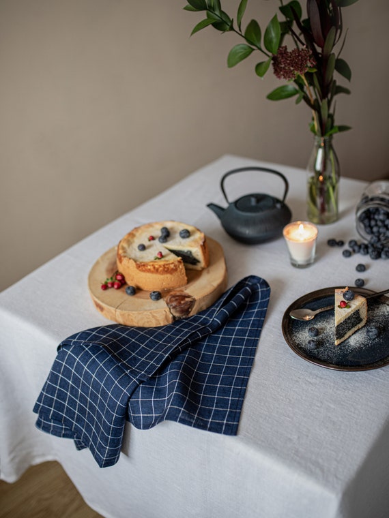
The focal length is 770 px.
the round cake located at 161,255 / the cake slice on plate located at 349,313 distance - 1.2 ft
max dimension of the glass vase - 0.6 ft
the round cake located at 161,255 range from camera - 4.7 ft
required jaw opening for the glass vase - 0.2 ft
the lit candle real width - 0.2 ft
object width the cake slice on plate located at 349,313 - 0.2 ft
